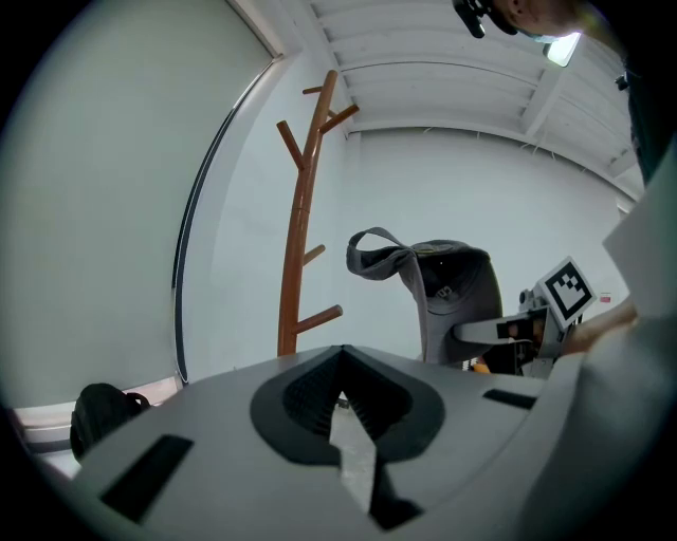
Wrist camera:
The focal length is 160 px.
Input: I want to know how far pixel (358, 365) is from pixel (459, 291). Answer in centimeters.
Output: 21.8 centimeters
Input: How far off is pixel (459, 291) from whoever took this picture in centimeters?
Output: 21.3 centimeters
Input: Does the camera see pixel (326, 342) at a greater distance than pixel (329, 314)? Yes or no?
Output: Yes
Input: Pixel (201, 361) — depth in centimeters?
Output: 40.9 centimeters
Input: Please determine whether pixel (358, 365) is closer to the camera than pixel (272, 347). Yes or no?
Output: Yes
Input: What's the depth to pixel (310, 225) in centimeters?
Output: 91.2 centimeters
